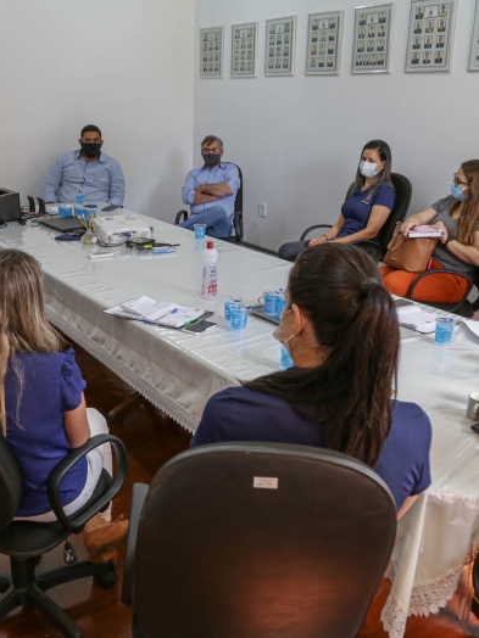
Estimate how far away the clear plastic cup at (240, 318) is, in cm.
213.7
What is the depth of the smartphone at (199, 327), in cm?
215.4
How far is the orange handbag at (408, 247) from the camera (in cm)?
318.4
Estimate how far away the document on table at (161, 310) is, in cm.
230.7
